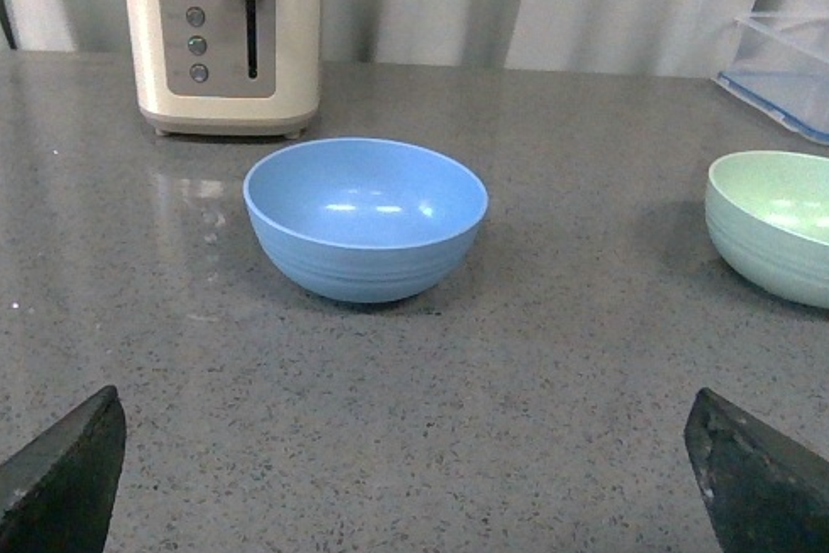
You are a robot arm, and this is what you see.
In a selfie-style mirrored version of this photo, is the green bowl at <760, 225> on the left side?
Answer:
yes
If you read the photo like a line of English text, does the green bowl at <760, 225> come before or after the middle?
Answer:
after
